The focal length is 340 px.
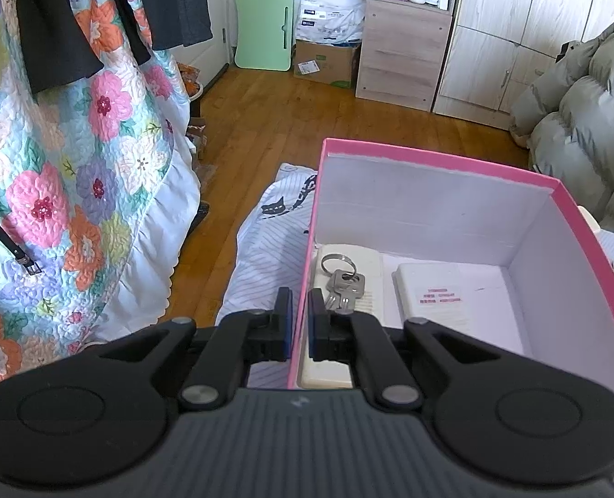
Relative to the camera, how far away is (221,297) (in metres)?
0.995

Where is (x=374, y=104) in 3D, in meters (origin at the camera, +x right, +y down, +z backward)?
(0.388, -0.813, -1.788)

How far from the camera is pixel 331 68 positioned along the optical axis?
5.991 feet

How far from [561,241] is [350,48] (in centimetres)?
185.1

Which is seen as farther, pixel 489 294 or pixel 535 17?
pixel 535 17

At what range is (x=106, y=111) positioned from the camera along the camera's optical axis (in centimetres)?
67.8

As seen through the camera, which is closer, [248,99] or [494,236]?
[494,236]

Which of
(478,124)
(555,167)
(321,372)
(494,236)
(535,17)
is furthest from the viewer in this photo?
(478,124)

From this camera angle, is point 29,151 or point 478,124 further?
point 478,124

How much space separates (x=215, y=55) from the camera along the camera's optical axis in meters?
1.835

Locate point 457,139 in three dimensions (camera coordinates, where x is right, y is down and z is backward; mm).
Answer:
(806, -567, -1622)

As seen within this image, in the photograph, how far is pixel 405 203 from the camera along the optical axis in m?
0.256

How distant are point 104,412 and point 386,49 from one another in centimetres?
192.4

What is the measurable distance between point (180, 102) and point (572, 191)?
3.877ft

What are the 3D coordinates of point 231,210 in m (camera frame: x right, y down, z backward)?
(-0.278, -0.139, -1.225)

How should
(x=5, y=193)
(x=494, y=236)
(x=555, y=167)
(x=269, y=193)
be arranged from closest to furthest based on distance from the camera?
1. (x=494, y=236)
2. (x=269, y=193)
3. (x=5, y=193)
4. (x=555, y=167)

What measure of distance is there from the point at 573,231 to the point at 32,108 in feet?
2.522

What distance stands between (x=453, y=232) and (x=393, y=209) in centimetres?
6.0

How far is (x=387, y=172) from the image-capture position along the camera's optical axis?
0.780 ft

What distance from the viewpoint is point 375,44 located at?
5.105 feet

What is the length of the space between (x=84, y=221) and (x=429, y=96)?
1794 mm

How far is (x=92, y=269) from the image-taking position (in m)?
0.649

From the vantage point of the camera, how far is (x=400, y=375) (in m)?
0.067
